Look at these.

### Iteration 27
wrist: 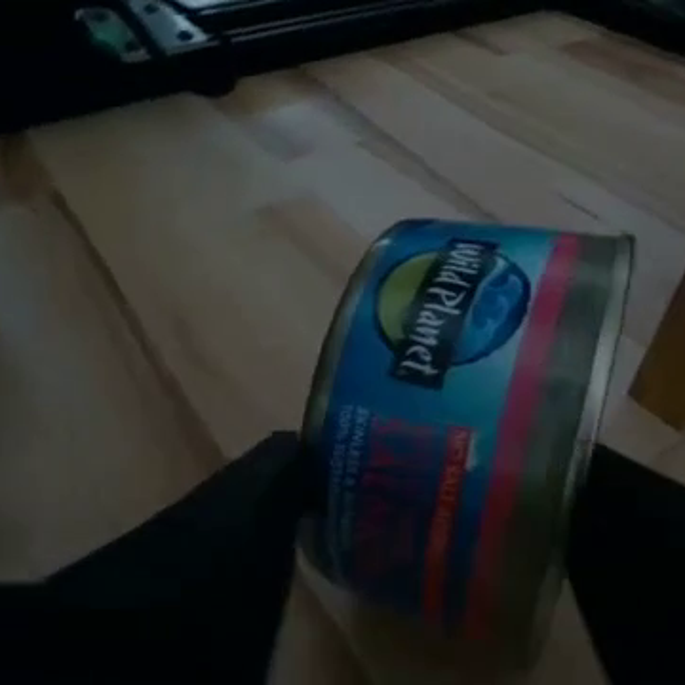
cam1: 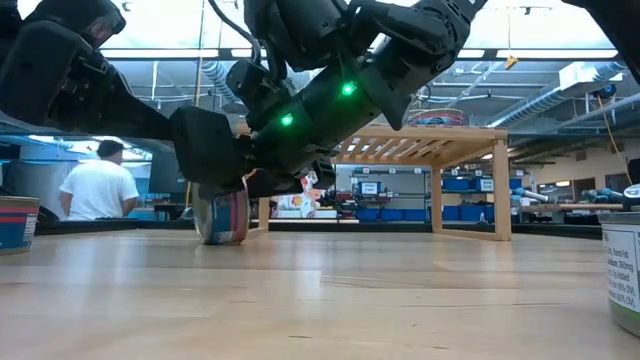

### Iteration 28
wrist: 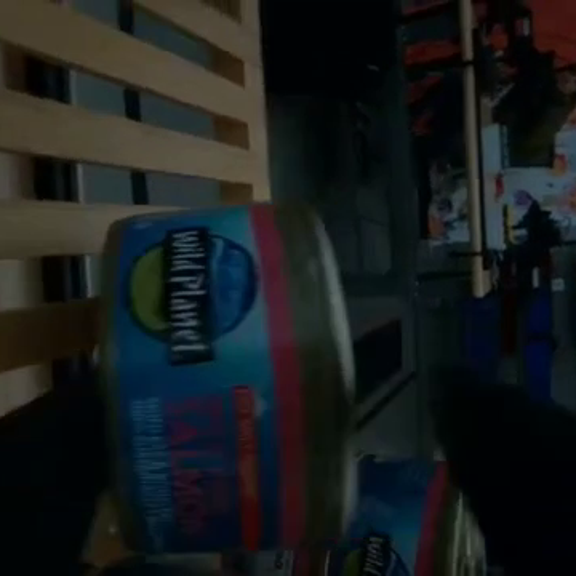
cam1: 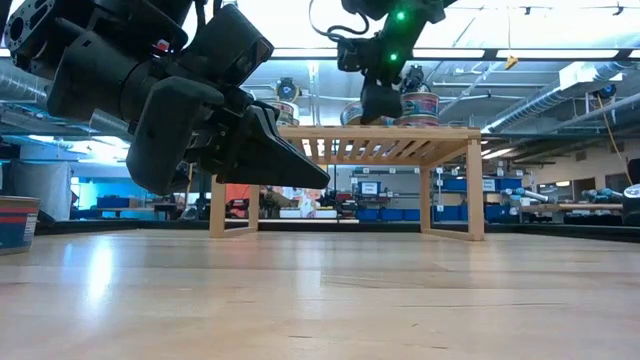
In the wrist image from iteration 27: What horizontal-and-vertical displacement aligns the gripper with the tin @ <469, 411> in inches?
0.2in right, then 0.6in up
